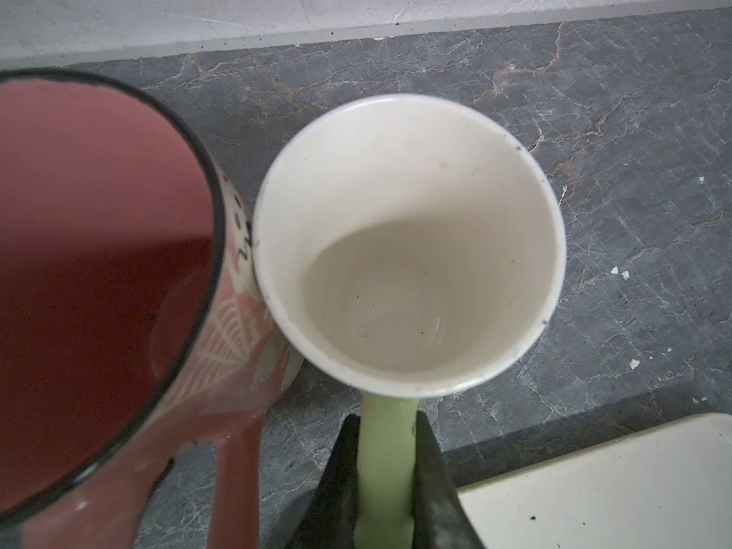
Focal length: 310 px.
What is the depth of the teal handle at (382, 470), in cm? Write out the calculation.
True span: about 1.2 cm
Edges: (357, 470), (413, 472)
Span in pixels = sqrt((413 - 357)^2 + (472 - 470)^2) = 56 px
Depth = focal length * true span / span in pixels = 310 * 1.2 / 56 = 6.6 cm
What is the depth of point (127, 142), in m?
0.08
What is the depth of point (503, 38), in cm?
25.9
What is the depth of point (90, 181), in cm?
8.8
